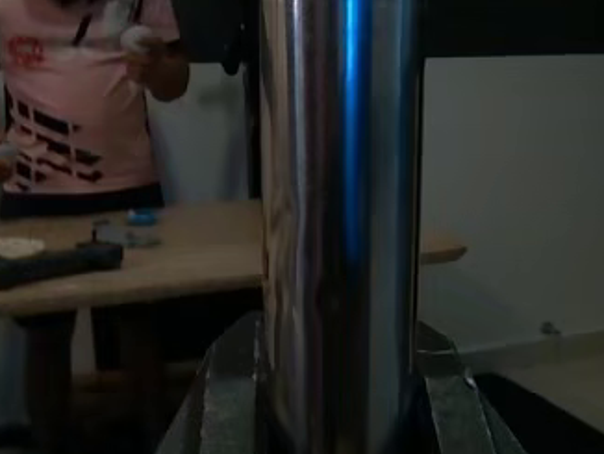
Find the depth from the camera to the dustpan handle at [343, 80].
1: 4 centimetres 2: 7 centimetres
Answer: 2: 7 centimetres
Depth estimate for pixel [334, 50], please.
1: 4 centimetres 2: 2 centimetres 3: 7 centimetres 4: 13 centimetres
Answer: 3: 7 centimetres
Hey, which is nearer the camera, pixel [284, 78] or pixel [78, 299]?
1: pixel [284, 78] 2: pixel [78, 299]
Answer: 1: pixel [284, 78]
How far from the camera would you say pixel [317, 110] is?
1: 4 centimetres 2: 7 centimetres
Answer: 2: 7 centimetres
